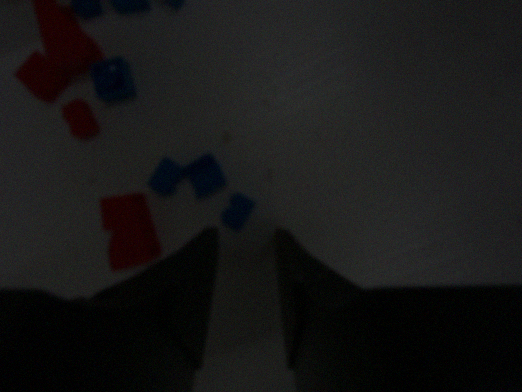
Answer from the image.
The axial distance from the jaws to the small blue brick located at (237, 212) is 0.3in.
